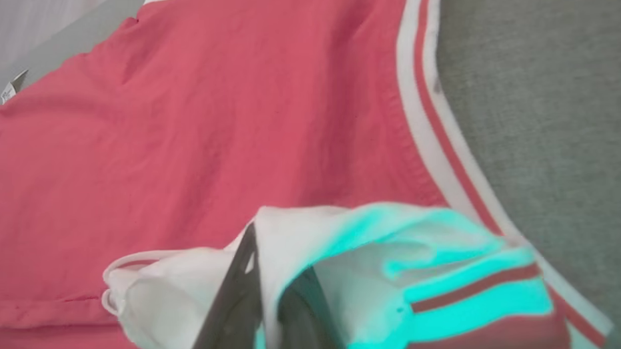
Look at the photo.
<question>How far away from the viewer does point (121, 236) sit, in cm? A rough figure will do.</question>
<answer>17 cm</answer>
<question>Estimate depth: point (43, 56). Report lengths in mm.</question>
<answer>314 mm</answer>
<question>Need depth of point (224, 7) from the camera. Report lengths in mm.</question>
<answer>199 mm</answer>
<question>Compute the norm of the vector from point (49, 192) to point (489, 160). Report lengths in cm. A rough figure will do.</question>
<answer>26 cm</answer>
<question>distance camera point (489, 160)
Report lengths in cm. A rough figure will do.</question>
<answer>13 cm</answer>
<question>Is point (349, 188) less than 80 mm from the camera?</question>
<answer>No</answer>
